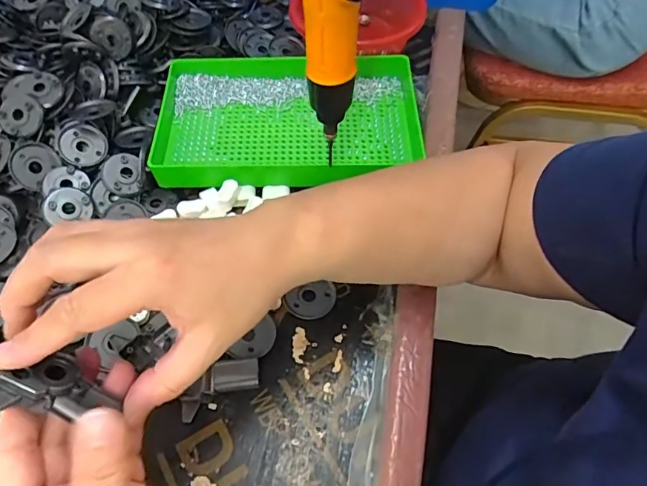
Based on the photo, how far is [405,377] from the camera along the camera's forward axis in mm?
354

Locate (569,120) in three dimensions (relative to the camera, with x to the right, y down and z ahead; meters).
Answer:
(0.474, -0.237, 0.979)

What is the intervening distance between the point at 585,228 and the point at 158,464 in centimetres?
31.4

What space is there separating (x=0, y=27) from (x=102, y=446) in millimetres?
491

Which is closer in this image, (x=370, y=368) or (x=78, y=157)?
(x=370, y=368)

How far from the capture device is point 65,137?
1.391 feet

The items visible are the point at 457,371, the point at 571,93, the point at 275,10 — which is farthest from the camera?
the point at 571,93

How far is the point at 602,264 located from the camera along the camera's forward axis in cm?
28.1

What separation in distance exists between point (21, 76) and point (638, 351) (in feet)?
1.743

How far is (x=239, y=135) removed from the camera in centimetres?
47.3

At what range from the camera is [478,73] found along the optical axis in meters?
0.956

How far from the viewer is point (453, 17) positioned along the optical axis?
571 mm

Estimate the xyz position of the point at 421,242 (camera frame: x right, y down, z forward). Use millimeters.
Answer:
(65, 0, 331)

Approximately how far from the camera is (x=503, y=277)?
39.2 centimetres

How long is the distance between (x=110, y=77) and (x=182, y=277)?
32.1 cm

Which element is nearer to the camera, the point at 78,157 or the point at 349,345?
the point at 349,345

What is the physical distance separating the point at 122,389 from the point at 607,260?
0.892 feet

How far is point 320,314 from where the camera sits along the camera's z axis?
0.385 m

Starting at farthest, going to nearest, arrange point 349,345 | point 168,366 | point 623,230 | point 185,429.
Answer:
point 349,345, point 185,429, point 623,230, point 168,366

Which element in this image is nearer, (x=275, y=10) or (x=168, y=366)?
(x=168, y=366)

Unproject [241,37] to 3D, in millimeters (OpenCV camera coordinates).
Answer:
(-94, -233, 540)

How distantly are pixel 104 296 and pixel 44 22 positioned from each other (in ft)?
1.384

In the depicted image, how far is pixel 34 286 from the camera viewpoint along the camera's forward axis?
0.217 metres
